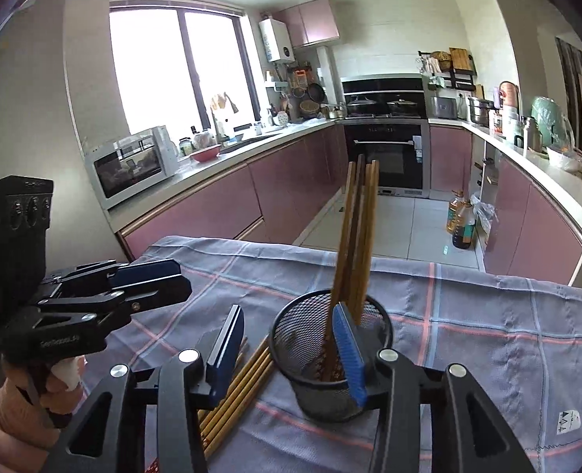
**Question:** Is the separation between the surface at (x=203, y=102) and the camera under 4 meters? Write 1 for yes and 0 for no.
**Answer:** 1

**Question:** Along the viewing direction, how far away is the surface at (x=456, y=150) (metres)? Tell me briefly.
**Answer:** Roughly 1.70 meters from the viewpoint.

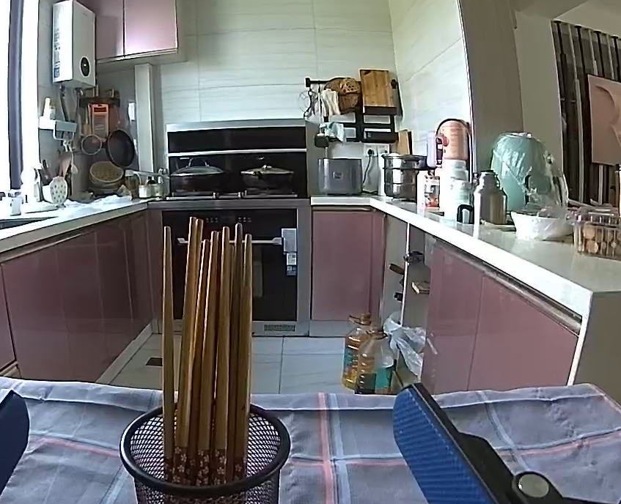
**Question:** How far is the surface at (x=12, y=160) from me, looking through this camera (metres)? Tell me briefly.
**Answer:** I'd estimate 2.09 meters.

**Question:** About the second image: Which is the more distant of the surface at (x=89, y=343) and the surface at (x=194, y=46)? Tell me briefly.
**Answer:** I think the surface at (x=194, y=46).

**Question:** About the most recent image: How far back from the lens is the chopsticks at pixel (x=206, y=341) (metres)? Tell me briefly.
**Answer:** 0.26 meters from the camera.

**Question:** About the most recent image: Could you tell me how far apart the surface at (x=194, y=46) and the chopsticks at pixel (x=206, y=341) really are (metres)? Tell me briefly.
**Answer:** About 3.00 meters apart.

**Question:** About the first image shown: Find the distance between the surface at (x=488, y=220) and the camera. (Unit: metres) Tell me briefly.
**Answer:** Close to 1.08 meters.

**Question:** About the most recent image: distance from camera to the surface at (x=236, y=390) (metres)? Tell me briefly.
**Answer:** Somewhere near 0.25 meters.

